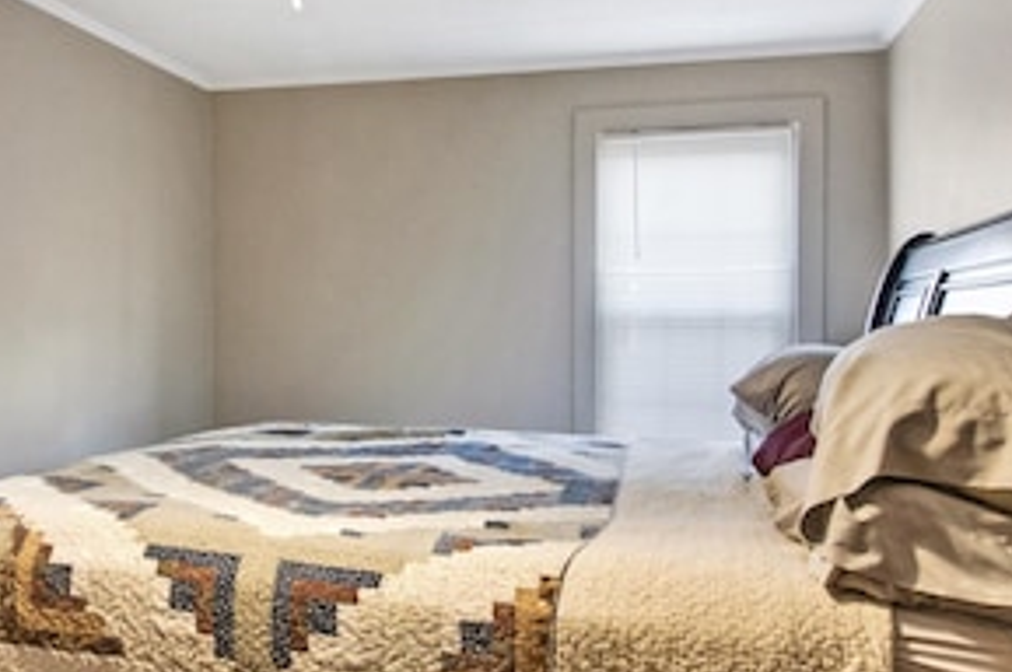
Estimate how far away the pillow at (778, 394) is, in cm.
258.8
